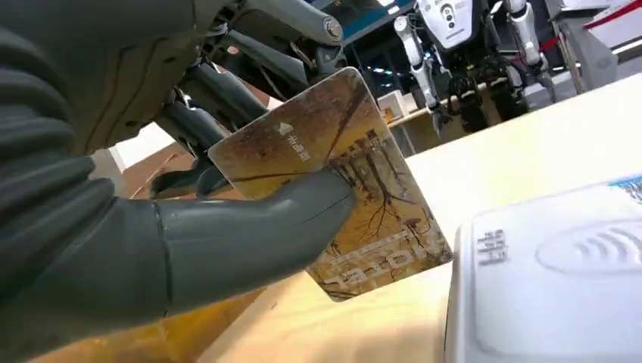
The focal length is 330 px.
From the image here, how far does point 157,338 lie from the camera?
0.637 feet

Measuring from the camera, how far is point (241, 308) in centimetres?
22.8

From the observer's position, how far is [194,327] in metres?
0.20

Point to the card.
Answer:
(372, 193)

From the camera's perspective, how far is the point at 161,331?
0.19 meters
